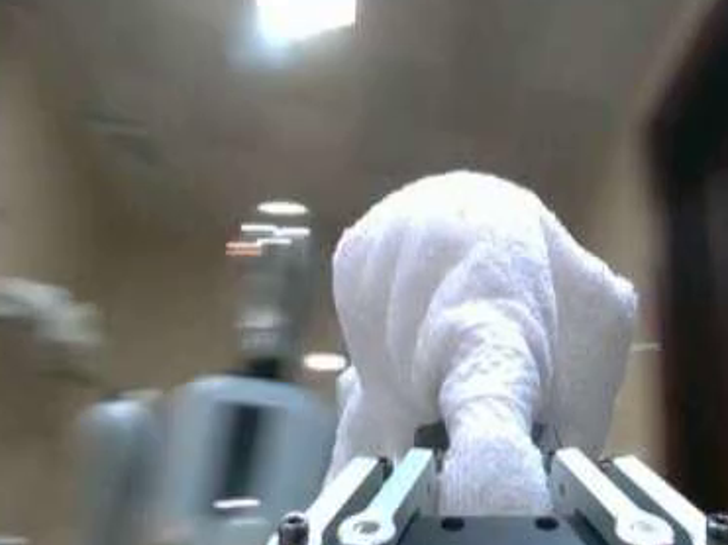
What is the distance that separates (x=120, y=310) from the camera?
8.674 ft

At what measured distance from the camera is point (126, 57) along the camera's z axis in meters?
1.963

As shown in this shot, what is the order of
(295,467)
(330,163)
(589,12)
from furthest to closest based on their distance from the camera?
(330,163) > (589,12) > (295,467)

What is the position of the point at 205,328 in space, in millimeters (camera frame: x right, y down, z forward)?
(-621, 165, 2647)

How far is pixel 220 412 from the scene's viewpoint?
96.8 centimetres

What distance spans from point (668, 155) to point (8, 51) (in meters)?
1.819

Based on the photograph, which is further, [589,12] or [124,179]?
[124,179]

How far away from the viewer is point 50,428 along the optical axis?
7.712 ft

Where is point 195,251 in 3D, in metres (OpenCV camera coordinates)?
(-0.680, -0.066, 2.721)

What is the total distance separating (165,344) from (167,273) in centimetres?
22.0

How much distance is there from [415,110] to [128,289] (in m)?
1.380

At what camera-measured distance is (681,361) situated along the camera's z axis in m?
1.335

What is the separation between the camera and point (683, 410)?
129.5cm

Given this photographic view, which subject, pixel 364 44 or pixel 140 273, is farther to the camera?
pixel 140 273

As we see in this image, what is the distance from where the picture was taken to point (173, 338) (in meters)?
2.631

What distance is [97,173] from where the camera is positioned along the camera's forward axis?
2.401 metres

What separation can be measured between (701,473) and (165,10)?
1.600 meters

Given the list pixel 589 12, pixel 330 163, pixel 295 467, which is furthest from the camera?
pixel 330 163

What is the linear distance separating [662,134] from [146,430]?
1.272 meters

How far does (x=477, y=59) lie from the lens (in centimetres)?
172.2

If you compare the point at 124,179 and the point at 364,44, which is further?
the point at 124,179

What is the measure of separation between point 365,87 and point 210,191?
781 mm

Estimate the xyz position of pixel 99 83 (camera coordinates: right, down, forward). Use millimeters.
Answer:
(-807, -441, 2063)
